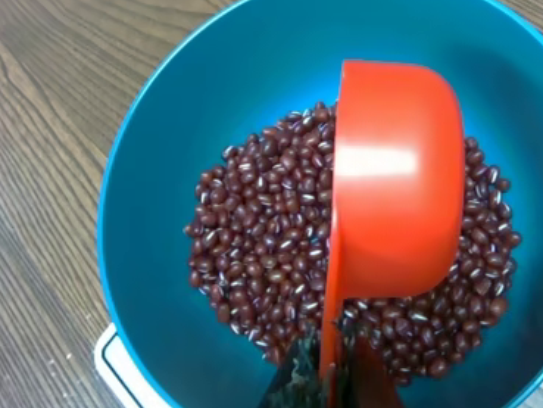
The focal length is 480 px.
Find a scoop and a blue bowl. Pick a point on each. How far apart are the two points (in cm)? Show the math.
Scoop: pixel (398, 202), depth ~ 10.2 cm
Blue bowl: pixel (250, 69), depth ~ 20.4 cm
Gap across the image ~ 7.3 cm
Depth gap = 20.4 - 10.2 = 10.2 cm
Total distance = sqrt(gap across the image**2 + depth gap**2) = sqrt(7.3**2 + 10.2**2) = 12.5 cm
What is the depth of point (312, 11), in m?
0.192
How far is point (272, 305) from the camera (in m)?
0.188
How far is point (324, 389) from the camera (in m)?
0.071
